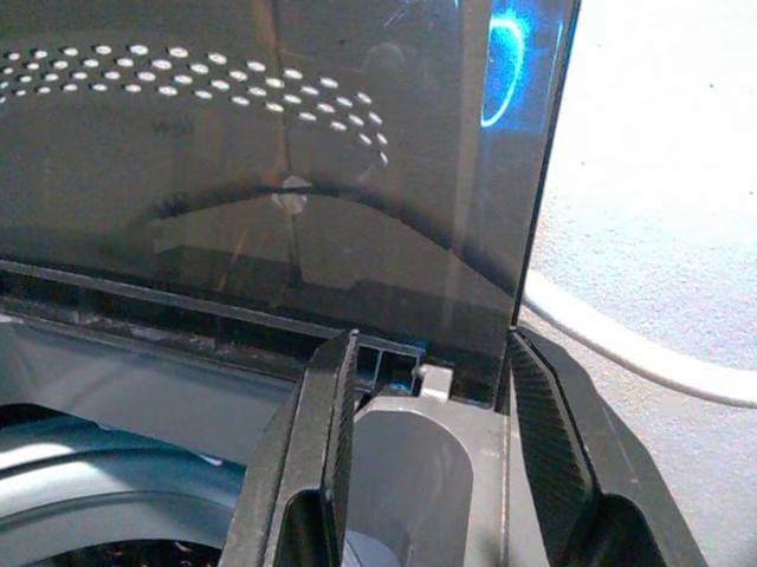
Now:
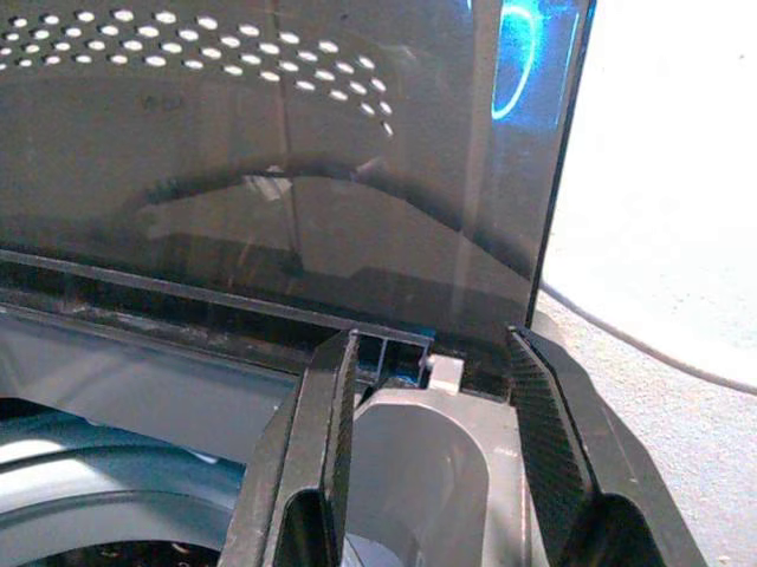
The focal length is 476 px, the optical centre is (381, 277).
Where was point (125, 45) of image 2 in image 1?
[140, 76]
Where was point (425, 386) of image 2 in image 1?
[417, 394]
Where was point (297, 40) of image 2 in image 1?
[300, 76]
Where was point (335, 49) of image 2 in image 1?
[335, 84]
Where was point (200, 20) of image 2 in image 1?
[210, 56]
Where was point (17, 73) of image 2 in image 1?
[35, 99]
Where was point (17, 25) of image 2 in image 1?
[37, 56]
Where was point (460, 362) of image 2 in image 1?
[449, 371]
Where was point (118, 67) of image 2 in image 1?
[132, 96]
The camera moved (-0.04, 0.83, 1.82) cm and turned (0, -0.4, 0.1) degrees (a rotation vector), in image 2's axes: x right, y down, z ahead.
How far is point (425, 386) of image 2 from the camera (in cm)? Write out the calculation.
In image 1: (417, 394)
Lens distortion: small
Corrected for the turn = (417, 394) rotated by (0, 0.4, -0.1) degrees = (421, 394)
Parallax in y = 394 - 386 = 8 px, too small to triangulate
Depth ≈ 17.4 cm
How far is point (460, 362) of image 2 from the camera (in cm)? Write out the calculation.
In image 1: (449, 371)
Lens distortion: small
Corrected for the turn = (449, 371) rotated by (0, 0.4, -0.1) degrees = (453, 371)
Parallax in y = 371 - 362 = 9 px, too small to triangulate
Depth ≈ 17.8 cm
